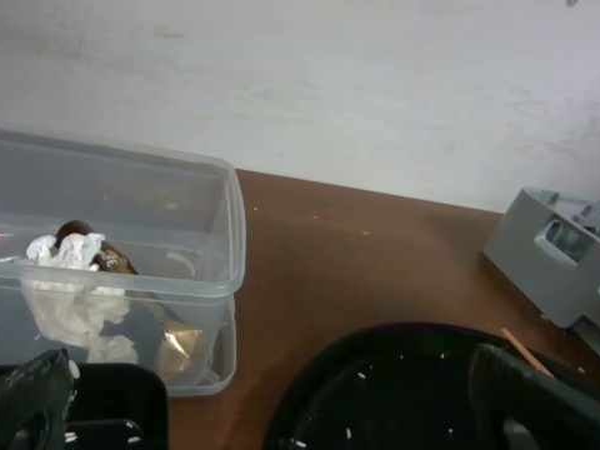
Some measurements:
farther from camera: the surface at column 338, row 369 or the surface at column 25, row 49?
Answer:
Of the pair the surface at column 338, row 369 and the surface at column 25, row 49, the one farther out is the surface at column 25, row 49.
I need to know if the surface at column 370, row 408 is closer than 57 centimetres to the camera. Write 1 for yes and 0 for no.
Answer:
1
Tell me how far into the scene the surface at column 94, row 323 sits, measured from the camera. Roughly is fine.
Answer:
The surface at column 94, row 323 appears at a camera distance of 22 centimetres.
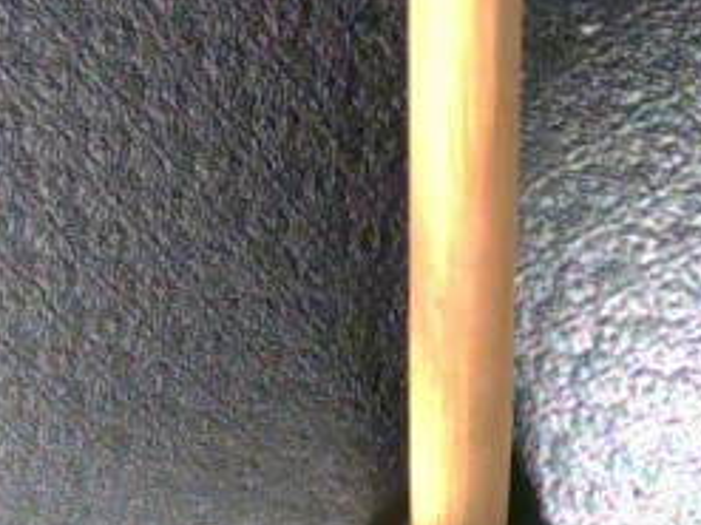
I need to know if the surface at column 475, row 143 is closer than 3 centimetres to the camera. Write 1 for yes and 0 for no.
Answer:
0
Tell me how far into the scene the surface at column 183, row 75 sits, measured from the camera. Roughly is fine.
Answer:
The surface at column 183, row 75 appears at a camera distance of 8 centimetres.
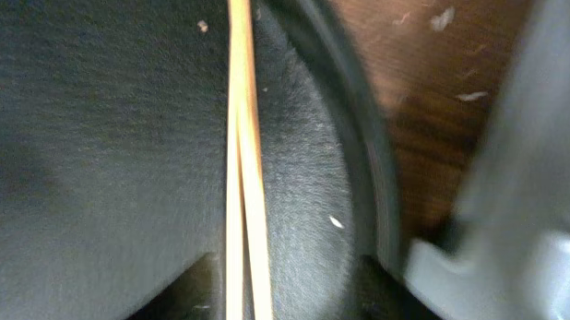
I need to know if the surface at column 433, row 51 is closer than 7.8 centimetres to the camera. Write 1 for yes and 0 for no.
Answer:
0
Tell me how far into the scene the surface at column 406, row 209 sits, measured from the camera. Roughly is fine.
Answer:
The surface at column 406, row 209 appears at a camera distance of 16 centimetres.
